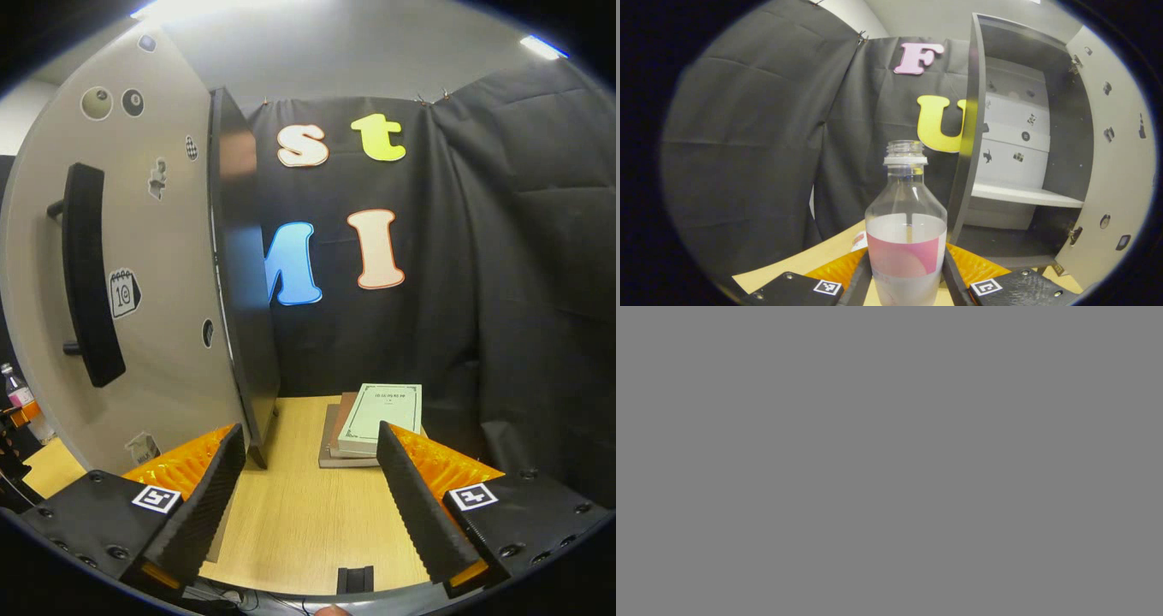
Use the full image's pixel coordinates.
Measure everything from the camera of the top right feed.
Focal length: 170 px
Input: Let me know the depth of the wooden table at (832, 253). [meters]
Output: 0.440
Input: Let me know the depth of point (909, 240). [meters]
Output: 0.087
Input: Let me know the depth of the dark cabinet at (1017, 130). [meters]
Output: 0.529
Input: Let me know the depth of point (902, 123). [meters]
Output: 0.888
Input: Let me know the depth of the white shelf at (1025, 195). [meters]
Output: 0.315
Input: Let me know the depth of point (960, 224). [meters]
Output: 0.297
